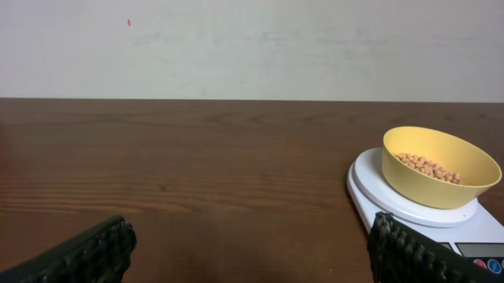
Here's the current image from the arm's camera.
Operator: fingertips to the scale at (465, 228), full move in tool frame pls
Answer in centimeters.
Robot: Right: 22.9cm, down: 13.3cm, forward: 13.5cm.
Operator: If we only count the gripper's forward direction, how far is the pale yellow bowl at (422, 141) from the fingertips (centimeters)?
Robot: Approximately 23.6cm.
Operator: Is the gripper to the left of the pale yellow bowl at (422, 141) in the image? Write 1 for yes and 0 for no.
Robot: 1
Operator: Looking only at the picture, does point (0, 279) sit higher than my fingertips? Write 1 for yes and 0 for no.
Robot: 0.
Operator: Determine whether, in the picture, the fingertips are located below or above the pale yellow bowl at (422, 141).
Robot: Below.
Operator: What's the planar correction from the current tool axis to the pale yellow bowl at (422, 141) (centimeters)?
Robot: Right: 22.7cm, down: 7.8cm.
